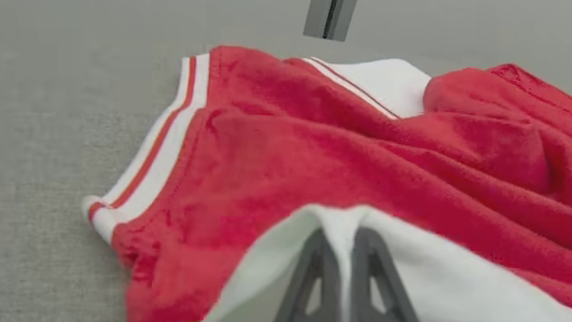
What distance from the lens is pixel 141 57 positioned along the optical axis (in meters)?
0.332

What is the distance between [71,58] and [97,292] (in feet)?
0.565

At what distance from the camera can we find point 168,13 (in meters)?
0.721

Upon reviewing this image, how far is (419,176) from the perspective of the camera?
8.85 inches

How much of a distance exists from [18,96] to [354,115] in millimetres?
160

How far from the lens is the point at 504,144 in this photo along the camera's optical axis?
0.806 feet

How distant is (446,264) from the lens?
0.382 ft

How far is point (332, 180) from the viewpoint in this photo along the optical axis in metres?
0.225

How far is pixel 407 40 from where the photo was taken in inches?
31.53

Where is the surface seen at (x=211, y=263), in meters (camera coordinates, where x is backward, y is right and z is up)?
(-0.185, -0.025, -0.036)

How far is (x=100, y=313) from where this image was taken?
179 mm

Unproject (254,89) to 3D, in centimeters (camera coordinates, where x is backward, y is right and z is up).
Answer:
(-29.7, -1.6, 3.8)

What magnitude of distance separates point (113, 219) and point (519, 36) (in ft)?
2.588

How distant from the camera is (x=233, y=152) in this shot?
23.9 centimetres

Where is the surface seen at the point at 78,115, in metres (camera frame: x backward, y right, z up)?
(-0.267, -0.096, 0.020)
